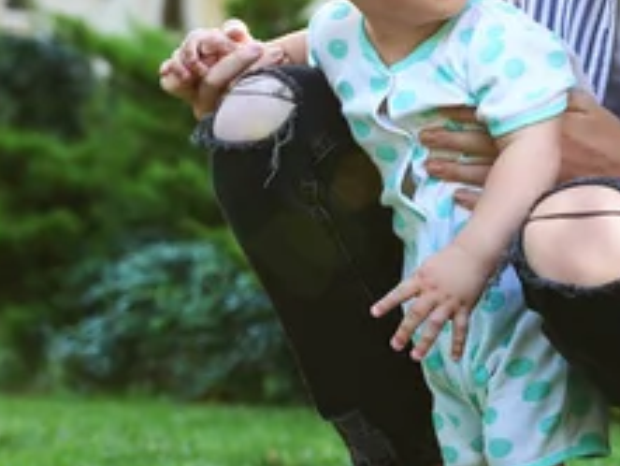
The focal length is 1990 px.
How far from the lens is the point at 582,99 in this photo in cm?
244

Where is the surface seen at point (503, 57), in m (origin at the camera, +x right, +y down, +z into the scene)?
(0.23, -0.21, 2.36)

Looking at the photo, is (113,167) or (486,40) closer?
(486,40)

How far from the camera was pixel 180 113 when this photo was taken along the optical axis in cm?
618

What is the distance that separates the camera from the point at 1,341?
654 cm

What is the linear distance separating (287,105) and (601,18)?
422 millimetres

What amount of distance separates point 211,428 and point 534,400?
2.64m

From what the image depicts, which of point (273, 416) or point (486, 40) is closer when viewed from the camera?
point (486, 40)

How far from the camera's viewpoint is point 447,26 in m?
2.44

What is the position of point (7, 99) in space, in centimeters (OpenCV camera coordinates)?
(-143, -63, 953)

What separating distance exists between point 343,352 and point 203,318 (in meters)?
3.24

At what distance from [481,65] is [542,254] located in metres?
0.27

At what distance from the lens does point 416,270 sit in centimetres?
226

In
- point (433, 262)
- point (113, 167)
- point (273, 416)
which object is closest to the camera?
point (433, 262)

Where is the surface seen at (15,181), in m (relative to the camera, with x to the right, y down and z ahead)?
(-0.93, -0.17, 6.38)

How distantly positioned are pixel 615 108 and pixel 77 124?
728cm

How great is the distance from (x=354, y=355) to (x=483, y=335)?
10.4 inches

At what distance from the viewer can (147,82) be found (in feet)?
20.4

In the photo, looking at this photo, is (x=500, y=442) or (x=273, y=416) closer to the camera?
(x=500, y=442)

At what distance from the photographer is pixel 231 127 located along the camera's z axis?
8.30ft

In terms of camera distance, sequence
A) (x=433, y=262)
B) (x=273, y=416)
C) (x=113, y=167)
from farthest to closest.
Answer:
(x=113, y=167) → (x=273, y=416) → (x=433, y=262)

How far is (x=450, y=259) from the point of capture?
7.36ft

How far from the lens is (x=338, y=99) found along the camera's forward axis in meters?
2.56
